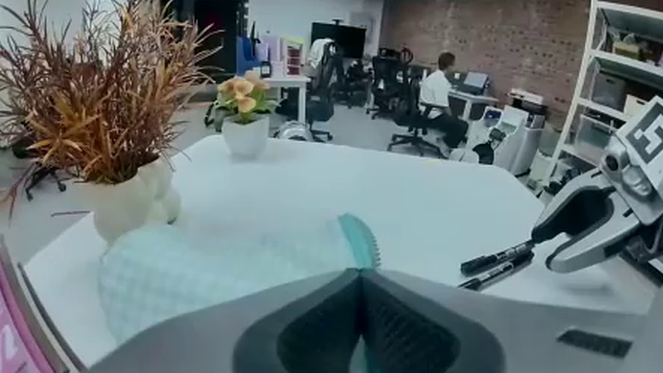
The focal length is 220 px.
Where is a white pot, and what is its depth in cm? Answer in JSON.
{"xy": [244, 140], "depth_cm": 38.1}
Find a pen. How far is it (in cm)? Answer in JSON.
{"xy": [475, 283], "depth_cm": 18.9}
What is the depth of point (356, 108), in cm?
442.6
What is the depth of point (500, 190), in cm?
38.7
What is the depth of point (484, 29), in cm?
268.3
